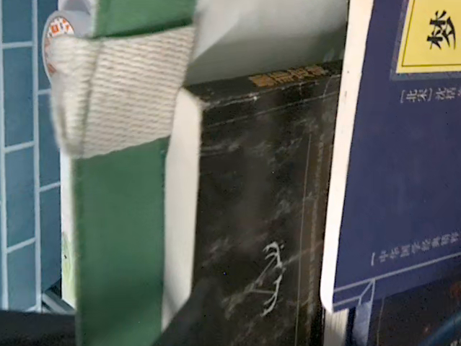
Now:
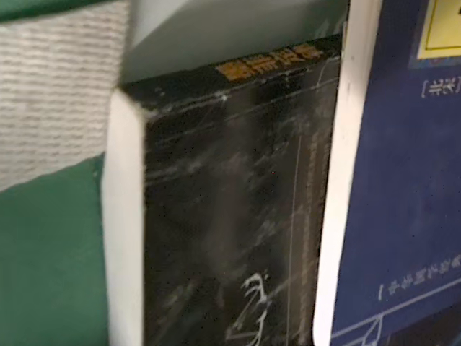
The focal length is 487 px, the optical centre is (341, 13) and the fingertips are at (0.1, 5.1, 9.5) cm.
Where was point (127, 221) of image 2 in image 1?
[184, 185]
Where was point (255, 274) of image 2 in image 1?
[273, 242]
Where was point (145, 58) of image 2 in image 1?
[201, 68]
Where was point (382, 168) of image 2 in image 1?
[370, 157]
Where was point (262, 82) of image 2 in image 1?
[282, 89]
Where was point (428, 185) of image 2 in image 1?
[409, 174]
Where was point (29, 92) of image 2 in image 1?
[129, 85]
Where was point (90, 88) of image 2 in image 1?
[165, 86]
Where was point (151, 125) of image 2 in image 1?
[206, 112]
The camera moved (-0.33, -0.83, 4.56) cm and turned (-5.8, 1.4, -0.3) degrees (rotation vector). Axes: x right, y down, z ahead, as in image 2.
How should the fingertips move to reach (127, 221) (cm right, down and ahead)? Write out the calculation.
Match in image 1: (184, 185)
Lens distortion: small
With the camera's turn undone = (184, 185) rotated by (5.8, -1.4, 0.3) degrees = (175, 132)
Parallax in y = 132 - 221 = -89 px
Pixels from centre = 132 - 13 = 119 px
Depth = (focal length · move down - pixels from centre · move ahead) / parallax = (487 · (-0.83) - 119 · 4.56) / (-89) = (-404.21 - 542.64) / (-89) = -946.85 / (-89) = 10.6 cm
Right of the camera ≈ -4.7 cm
Down from the camera ≈ 4.2 cm
Offset = (right, down, depth) - fingertips = (-4.7, 4.2, 10.6) - (0.1, 5.1, 9.5) = (-4.8, -0.9, 1.1) cm
If I closed now, would that point be between the fingertips? maybe
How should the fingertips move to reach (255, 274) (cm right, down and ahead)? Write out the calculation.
Match in image 1: (273, 242)
Lens distortion: small
With the camera's turn undone = (273, 242) rotated by (5.8, -1.4, 0.3) degrees = (263, 185)
Parallax in y = 185 - 274 = -89 px
Pixels from centre = 185 - 13 = 172 px
Depth = (focal length · move down - pixels from centre · move ahead) / parallax = (487 · (-0.83) - 172 · 4.56) / (-89) = (-404.21 - 784.32) / (-89) = -1188.53 / (-89) = 13.4 cm
Right of the camera ≈ -2.4 cm
Down from the camera ≈ 6.7 cm
Offset = (right, down, depth) - fingertips = (-2.4, 6.7, 13.4) - (0.1, 5.1, 9.5) = (-2.5, 1.6, 3.9) cm
If I closed now, would that point be between the fingertips? no
